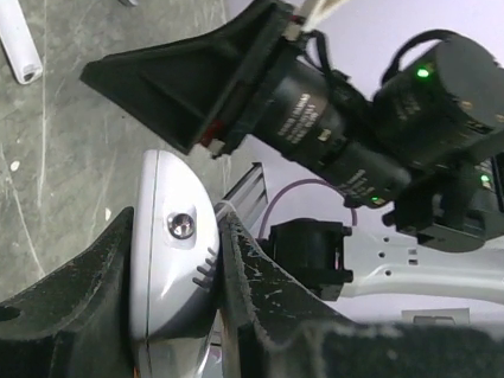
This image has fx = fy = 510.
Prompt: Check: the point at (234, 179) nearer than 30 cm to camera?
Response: No

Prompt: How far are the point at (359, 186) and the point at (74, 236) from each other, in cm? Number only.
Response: 19

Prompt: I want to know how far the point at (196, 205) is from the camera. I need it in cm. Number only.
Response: 11

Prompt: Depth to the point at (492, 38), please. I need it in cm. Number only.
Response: 70

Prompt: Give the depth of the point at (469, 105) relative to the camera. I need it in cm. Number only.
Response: 26

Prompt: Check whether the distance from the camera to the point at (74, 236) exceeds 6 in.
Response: Yes

